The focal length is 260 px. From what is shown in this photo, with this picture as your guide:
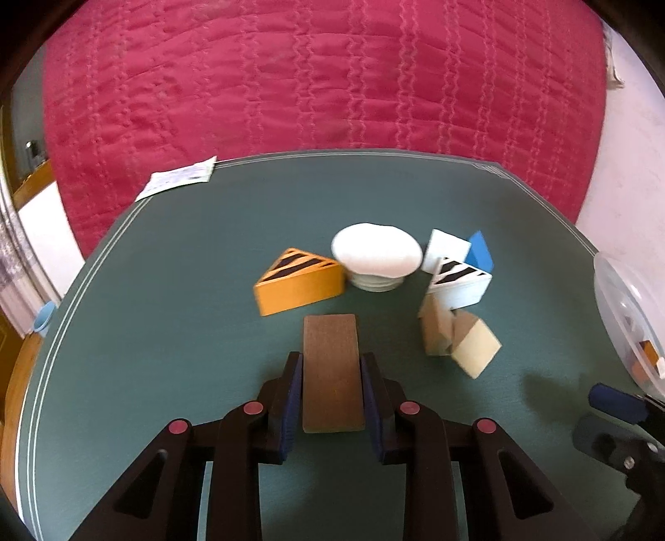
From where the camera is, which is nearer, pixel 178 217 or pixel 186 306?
pixel 186 306

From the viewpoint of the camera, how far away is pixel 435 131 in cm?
43.9

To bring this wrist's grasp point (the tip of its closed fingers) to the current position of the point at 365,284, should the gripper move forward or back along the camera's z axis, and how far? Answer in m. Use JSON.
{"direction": "forward", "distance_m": 0.051}

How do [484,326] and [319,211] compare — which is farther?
[319,211]

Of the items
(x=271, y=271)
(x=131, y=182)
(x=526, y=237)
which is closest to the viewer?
(x=271, y=271)

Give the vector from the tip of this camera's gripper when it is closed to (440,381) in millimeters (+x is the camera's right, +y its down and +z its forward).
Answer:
(65, 18, 6)

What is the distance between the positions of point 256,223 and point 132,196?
1.520 ft

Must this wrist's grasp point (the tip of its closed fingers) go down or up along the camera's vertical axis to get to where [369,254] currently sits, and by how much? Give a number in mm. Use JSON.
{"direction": "up", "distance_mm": 62}

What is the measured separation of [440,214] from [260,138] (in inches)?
14.63

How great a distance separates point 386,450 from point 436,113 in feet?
1.914

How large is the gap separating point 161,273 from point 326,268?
0.162 metres

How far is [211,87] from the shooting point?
1.086 ft

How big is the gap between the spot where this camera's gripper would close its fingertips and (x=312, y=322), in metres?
0.021

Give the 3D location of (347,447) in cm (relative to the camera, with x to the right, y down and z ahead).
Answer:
(0.7, 7.8, 11.1)

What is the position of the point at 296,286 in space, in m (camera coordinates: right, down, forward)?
(-0.023, -0.004, 0.161)

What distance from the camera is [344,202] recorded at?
285mm

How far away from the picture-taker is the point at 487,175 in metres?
0.401

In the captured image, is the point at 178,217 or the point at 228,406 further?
the point at 178,217

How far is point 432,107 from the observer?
0.402 metres

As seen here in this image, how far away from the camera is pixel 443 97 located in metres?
0.382

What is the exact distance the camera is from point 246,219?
0.261m

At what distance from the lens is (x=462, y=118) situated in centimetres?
41.3

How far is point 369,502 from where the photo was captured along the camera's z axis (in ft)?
0.296

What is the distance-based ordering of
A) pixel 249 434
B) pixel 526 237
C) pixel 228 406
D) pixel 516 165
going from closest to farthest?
pixel 249 434 < pixel 228 406 < pixel 526 237 < pixel 516 165

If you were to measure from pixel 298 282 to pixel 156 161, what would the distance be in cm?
51.7

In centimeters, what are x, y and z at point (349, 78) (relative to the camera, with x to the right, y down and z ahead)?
(3.2, -40.6, 35.8)
